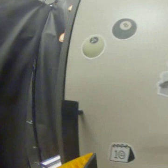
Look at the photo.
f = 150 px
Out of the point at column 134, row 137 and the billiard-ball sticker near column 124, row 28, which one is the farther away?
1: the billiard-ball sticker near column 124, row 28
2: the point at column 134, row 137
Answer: 1: the billiard-ball sticker near column 124, row 28
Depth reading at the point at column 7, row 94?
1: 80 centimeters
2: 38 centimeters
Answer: 1: 80 centimeters
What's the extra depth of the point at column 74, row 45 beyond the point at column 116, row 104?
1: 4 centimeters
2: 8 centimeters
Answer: 2: 8 centimeters
